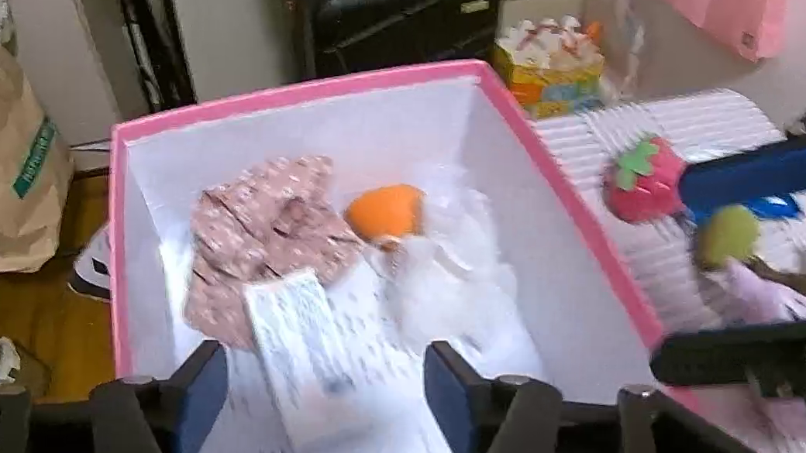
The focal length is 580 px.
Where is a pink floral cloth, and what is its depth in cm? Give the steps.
Pixel: (259, 228)
Edge pixels: (184, 305), (328, 188)
Size in pixels = √((328 − 184)² + (305 − 188)²) = 186 px
Real size ≈ 10.5 cm
Depth = focal length × real size / size in pixels = 580 × 10.5 / 186 = 32.7 cm
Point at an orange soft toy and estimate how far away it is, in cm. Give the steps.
Pixel: (383, 213)
Edge pixels: (380, 187), (390, 238)
Size in pixels = √((390 − 380)² + (238 − 187)²) = 52 px
Real size ≈ 3.2 cm
Depth = focal length × real size / size in pixels = 580 × 3.2 / 52 = 35.7 cm
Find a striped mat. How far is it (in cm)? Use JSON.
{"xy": [584, 144], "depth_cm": 41.9}
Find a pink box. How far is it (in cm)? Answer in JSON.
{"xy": [299, 89], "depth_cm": 29.6}
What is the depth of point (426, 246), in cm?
29.5
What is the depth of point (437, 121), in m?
0.330
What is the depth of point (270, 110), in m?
0.300
